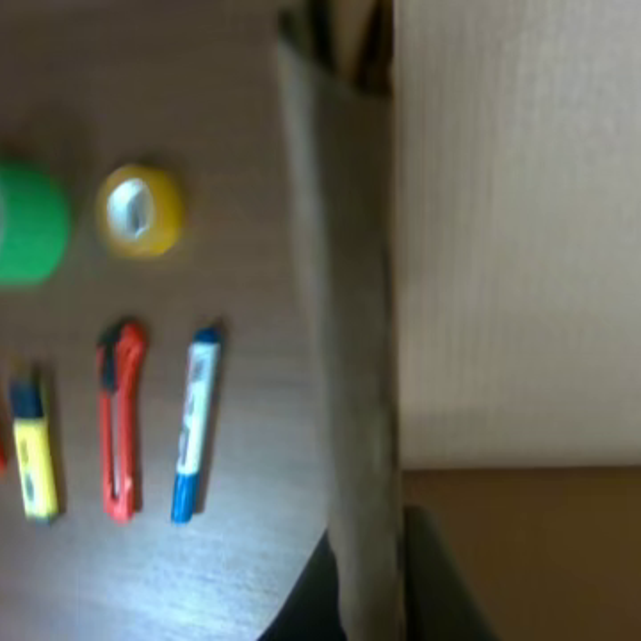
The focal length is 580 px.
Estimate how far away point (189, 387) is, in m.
0.386
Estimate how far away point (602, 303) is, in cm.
15.7
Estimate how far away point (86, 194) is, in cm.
42.0
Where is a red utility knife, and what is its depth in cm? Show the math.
Pixel: (120, 349)
Endpoints: (110, 514), (122, 321)
Span in the image = √((122 − 110)² + (514 − 321)²) = 193 px
Actual span ≈ 14.5 cm
Distance = focal length × actual span / span in the image = 580 × 14.5 / 193 = 43.6 cm
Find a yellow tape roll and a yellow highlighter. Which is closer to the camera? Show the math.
Yellow tape roll: at (139, 196), depth ≈ 38.4 cm
Yellow highlighter: at (29, 412), depth ≈ 44.1 cm
Comparison: 38.4 < 44.1
Closer: yellow tape roll
